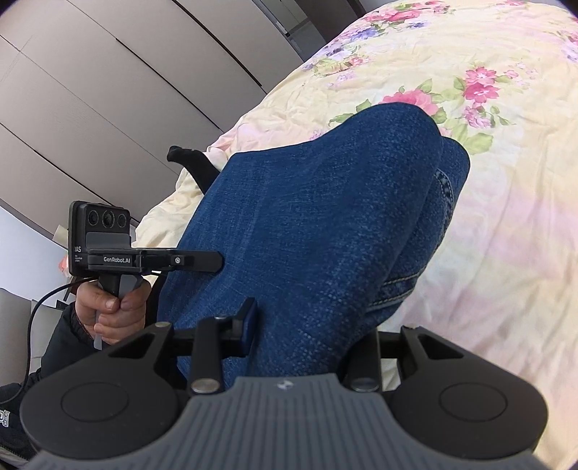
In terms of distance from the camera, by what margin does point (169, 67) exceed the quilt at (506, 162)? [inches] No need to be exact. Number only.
42
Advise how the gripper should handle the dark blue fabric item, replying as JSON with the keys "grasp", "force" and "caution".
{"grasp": "pinch a raised fold or an edge of the fabric", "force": "light to moderate, just enough to stop the cloth slipping", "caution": "lift slowly and avoid catching the floral cloth underneath"}
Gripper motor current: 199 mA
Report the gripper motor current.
199 mA
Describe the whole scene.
A bunched-up piece of dark blue, denim-like fabric hangs or lies at the black gripper in front of a pale cloth printed with pink flowers and green leaves. On the left, a person's hand in a dark sleeve holds a black device, with grey panelled surfaces behind it.
